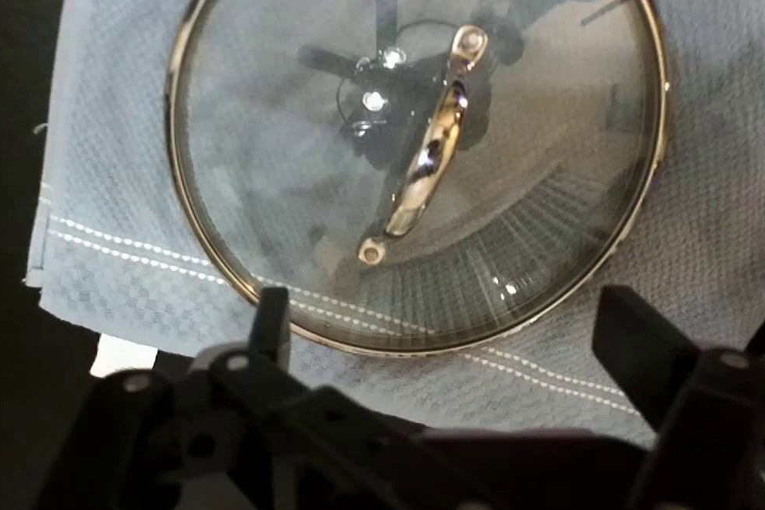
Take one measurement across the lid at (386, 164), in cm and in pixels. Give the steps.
True span ~ 25.1 cm
Endpoints: (172, 164), (654, 164)
Span in the image = 654 - 172 = 482 px
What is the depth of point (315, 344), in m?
0.348
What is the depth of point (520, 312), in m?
0.324
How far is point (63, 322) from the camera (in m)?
0.350
